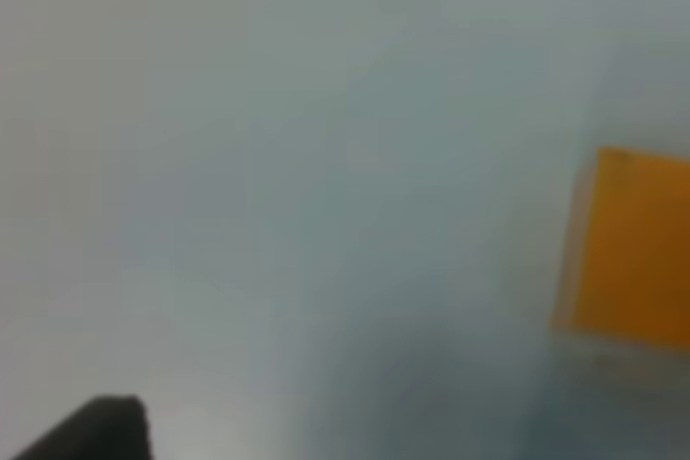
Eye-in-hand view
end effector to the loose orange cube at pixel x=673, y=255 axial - 3.0 in.
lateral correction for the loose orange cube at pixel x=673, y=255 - Right: 1.8 in.
